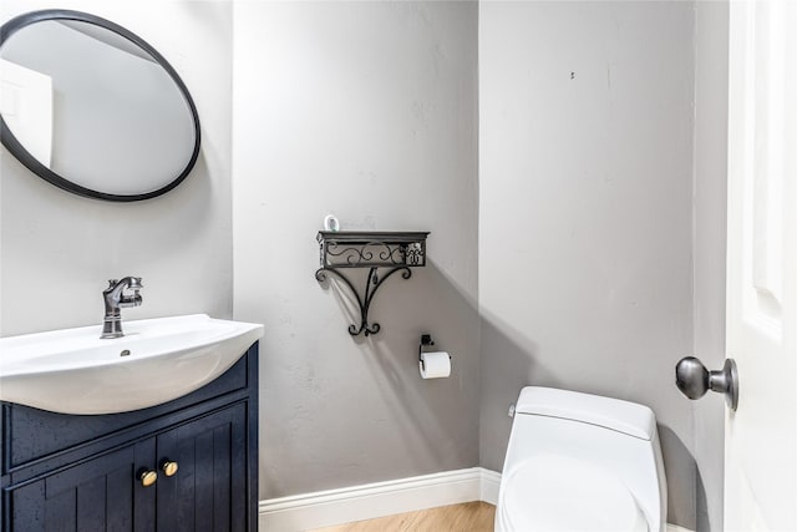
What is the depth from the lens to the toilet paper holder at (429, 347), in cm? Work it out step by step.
Edge pixels: (418, 356), (450, 356)
True span across the line of sight ~ 13.4 cm
Span in the image = 450 - 418 = 32 px
Focal length ~ 390 px
Depth = focal length * true span / span in the image = 390 * 13.4 / 32 = 163.3 cm
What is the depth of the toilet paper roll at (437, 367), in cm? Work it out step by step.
Edge pixels: (419, 365), (451, 365)
True span across the line of sight ~ 12.4 cm
Span in the image = 451 - 419 = 32 px
Depth = focal length * true span / span in the image = 390 * 12.4 / 32 = 151.1 cm
